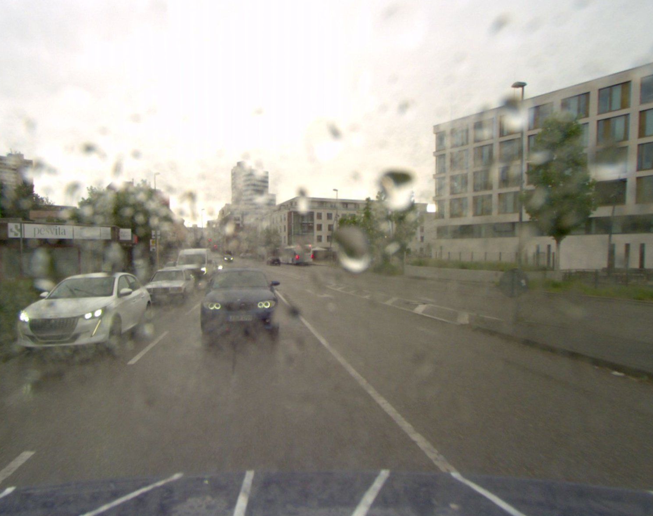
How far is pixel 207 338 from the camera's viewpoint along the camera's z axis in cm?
834

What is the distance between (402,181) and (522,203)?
13.1 m

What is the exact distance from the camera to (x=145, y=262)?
155 ft

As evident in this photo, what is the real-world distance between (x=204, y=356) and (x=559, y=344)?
609 centimetres

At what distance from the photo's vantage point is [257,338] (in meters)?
8.52

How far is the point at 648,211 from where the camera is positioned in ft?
154

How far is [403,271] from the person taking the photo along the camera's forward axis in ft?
107

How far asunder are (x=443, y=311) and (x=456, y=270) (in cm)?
1379

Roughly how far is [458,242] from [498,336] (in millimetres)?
54189

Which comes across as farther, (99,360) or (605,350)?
(605,350)

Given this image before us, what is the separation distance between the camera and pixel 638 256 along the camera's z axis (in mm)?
48297

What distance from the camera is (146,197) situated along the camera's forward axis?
5013 centimetres

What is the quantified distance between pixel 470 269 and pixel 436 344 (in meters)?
18.4

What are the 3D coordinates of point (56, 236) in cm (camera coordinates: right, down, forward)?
(-1621, -132, 2133)

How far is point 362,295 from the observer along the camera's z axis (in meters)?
18.2

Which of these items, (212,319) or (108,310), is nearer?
(108,310)

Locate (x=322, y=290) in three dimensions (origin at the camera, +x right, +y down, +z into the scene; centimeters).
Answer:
(-46, 170, 2053)

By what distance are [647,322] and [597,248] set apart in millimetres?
44200

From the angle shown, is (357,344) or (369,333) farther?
(369,333)

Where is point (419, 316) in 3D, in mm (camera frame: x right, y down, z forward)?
(2410, 1658, 11843)

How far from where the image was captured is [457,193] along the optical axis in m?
60.8

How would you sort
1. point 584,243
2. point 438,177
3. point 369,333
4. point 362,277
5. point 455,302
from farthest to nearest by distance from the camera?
point 438,177
point 584,243
point 362,277
point 455,302
point 369,333

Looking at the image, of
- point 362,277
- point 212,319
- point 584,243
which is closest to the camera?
point 212,319
